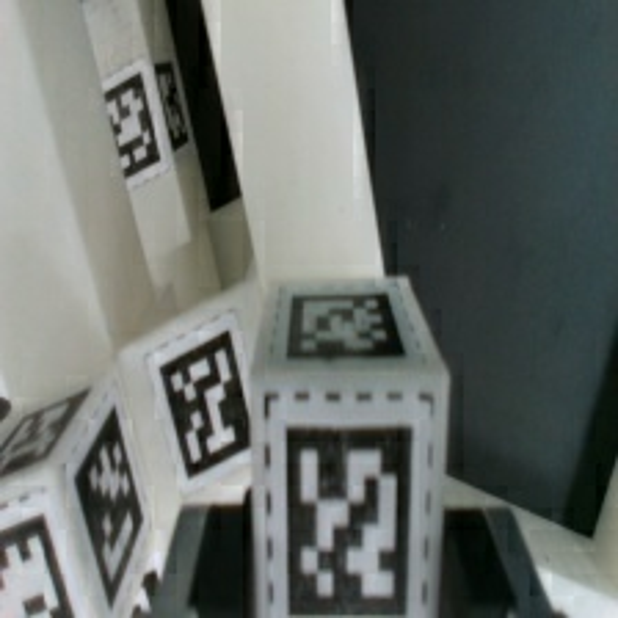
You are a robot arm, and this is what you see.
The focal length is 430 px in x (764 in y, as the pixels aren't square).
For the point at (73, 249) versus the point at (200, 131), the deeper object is the point at (200, 131).
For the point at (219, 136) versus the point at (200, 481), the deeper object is the point at (219, 136).
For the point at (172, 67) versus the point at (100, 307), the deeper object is the point at (172, 67).
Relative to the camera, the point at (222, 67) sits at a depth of 10 centimetres.
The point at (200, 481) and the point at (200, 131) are 11 centimetres apart.
